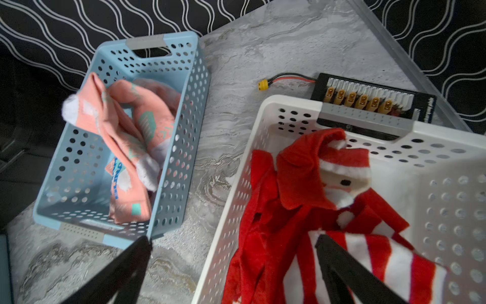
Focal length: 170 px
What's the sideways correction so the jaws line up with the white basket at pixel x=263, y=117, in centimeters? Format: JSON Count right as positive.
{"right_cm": 3.2}
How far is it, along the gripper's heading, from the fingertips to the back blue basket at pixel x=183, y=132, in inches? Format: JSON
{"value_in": 6.9}
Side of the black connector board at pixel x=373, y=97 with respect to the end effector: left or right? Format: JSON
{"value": "right"}
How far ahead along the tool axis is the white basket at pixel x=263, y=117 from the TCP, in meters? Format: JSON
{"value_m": 0.139}
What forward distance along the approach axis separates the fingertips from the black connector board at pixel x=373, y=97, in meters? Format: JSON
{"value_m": 0.178}
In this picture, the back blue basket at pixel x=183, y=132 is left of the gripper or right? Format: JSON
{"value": "left"}
